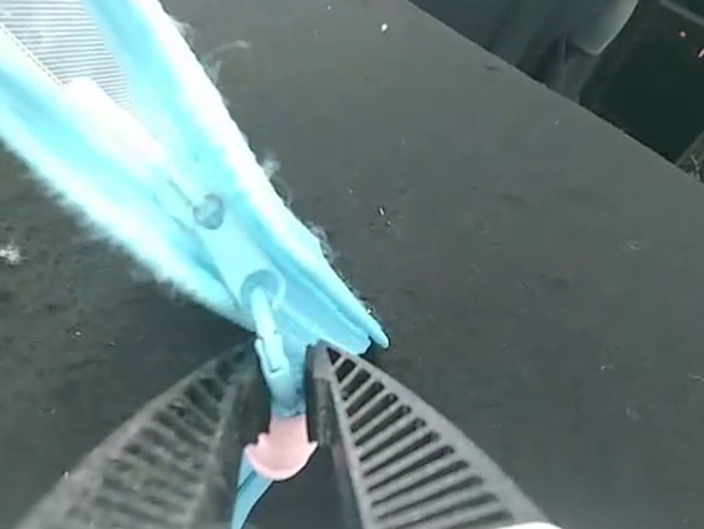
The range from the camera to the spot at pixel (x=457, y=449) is 4.0 inches.
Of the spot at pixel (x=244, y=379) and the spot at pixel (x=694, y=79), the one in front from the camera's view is the spot at pixel (x=244, y=379).
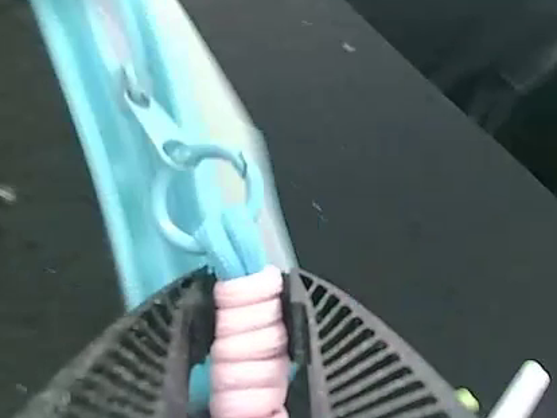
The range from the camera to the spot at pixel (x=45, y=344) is 10.5 inches.
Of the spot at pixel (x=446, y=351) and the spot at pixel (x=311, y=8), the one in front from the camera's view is the spot at pixel (x=446, y=351).
